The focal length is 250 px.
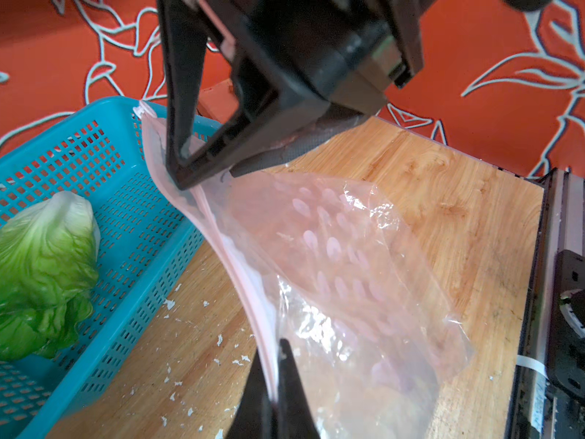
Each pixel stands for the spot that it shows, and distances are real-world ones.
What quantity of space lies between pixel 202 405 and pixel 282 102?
0.915 ft

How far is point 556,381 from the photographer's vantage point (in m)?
0.291

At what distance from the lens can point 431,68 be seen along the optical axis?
0.530 m

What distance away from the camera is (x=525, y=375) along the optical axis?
0.955 ft

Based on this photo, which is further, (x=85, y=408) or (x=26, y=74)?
(x=26, y=74)

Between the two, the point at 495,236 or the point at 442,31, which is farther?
the point at 442,31

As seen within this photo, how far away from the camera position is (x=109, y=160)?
372 millimetres

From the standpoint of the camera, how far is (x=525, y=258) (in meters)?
0.380

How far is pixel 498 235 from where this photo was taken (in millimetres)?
400

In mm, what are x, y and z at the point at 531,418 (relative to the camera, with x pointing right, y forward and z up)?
(236, 269, -185)

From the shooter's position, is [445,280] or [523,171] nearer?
[445,280]

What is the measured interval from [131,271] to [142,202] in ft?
0.371

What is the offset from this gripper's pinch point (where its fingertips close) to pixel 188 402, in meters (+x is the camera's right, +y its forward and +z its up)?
(-0.097, 0.146, -0.123)

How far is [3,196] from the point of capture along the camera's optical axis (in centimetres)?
26.6

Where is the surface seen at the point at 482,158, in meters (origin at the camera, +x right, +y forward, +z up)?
(0.419, 0.575, 0.128)

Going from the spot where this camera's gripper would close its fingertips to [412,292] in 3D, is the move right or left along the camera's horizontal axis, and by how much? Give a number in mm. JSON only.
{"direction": "right", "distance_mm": 160}

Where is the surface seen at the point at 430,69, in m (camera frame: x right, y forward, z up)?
(0.287, 0.531, 0.295)

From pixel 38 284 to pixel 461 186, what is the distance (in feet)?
1.954

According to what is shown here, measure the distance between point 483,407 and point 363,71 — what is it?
338 mm

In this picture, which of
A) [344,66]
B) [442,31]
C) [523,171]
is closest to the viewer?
[344,66]

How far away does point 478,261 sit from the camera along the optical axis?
1.211 ft

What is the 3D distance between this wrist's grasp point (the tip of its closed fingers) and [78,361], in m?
0.164

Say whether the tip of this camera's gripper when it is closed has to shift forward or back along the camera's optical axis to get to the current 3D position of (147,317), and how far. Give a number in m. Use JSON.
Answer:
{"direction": "forward", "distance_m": 0.163}

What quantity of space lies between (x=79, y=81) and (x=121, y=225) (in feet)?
0.898

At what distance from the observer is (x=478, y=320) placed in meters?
0.321

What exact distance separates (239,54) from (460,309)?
1.213 ft

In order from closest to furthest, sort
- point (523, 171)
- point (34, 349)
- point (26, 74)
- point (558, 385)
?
point (34, 349) → point (558, 385) → point (26, 74) → point (523, 171)
